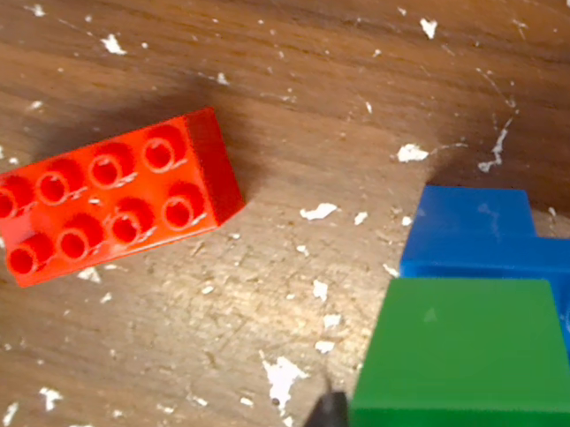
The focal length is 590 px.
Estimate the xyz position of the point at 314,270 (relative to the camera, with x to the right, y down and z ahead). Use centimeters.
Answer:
(1.1, 1.6, 19.9)

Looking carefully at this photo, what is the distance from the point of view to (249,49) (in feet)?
0.610

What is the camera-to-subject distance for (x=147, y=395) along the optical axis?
229mm

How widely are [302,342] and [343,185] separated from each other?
51mm

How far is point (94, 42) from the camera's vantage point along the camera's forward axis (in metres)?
0.201

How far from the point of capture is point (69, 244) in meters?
0.196

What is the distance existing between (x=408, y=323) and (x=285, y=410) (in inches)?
4.80

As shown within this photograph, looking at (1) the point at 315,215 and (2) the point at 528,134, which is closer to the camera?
(2) the point at 528,134

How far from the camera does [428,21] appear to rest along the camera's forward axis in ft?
0.545

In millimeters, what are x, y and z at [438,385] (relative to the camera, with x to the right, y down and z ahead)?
(22, 22, 84)

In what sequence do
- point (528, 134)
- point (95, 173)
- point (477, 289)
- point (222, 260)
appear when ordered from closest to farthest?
point (477, 289) → point (528, 134) → point (95, 173) → point (222, 260)

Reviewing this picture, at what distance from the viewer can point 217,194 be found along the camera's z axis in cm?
18.6

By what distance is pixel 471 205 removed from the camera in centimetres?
15.7

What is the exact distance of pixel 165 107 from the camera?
19.9cm

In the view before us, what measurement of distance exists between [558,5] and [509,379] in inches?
4.49

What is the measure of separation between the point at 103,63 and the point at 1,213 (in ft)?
0.157

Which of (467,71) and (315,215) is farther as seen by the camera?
(315,215)

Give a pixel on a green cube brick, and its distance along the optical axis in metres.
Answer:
(466, 364), 0.088 metres
